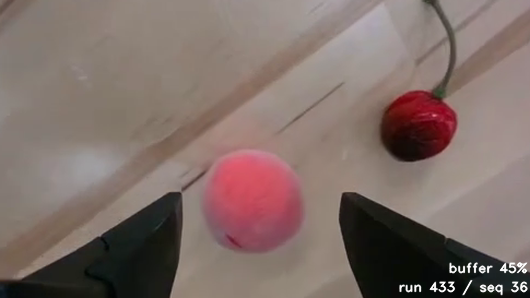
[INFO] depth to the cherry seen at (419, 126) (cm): 11.7
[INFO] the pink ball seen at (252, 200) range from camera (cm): 10.3
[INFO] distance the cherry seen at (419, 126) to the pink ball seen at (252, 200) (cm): 5.9
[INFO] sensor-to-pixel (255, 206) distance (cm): 10.3
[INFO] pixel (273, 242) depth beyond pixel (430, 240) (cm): 3.0
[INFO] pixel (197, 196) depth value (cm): 12.9
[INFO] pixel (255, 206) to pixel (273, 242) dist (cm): 1.3
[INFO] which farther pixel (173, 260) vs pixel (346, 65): pixel (346, 65)
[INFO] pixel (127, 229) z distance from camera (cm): 7.5
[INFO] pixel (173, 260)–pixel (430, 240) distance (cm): 6.2
